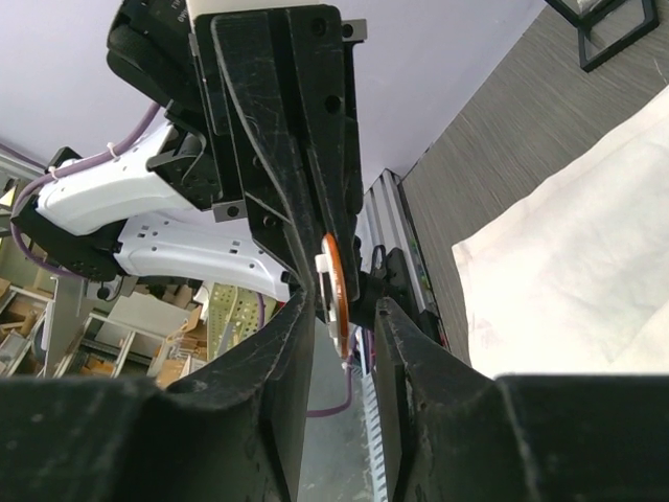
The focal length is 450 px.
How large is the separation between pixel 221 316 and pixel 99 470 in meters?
1.084

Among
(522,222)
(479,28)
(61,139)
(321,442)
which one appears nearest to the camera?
(522,222)

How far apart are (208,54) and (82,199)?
11.13 inches

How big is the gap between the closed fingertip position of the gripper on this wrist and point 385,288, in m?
0.398

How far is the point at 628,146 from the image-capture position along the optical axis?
0.356m

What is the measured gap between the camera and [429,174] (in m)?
0.642

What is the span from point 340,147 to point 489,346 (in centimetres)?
28.5

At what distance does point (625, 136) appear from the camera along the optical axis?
36.3cm

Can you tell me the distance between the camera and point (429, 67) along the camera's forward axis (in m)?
0.672

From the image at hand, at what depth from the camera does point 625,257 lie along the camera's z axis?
0.319 m

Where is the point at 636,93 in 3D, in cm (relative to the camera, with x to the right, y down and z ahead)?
(26.0, -13.6, 37.6)

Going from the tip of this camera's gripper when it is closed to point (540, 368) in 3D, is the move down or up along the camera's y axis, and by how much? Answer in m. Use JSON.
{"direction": "down", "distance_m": 0.075}

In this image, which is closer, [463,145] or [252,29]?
[252,29]

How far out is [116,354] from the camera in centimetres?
410.6

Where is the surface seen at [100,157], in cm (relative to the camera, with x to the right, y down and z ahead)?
(-20.8, -8.3, 40.9)

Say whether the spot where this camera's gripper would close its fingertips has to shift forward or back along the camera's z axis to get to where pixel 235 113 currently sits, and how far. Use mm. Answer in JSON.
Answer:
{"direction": "forward", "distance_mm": 51}

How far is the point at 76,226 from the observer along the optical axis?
1.472 ft

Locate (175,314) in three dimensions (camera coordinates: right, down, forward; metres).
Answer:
(-1.512, 0.602, 4.351)

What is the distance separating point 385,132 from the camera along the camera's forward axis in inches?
29.09

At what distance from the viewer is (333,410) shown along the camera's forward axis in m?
0.579

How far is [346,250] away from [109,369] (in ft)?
14.244

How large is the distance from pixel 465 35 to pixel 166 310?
13.781 ft

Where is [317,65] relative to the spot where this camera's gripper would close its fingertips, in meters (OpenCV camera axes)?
(-0.010, -0.094, 0.037)

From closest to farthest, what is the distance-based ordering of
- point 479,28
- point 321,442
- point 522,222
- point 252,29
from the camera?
point 252,29 → point 522,222 → point 321,442 → point 479,28

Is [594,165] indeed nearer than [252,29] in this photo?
No

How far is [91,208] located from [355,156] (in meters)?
0.304

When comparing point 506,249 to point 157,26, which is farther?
point 506,249
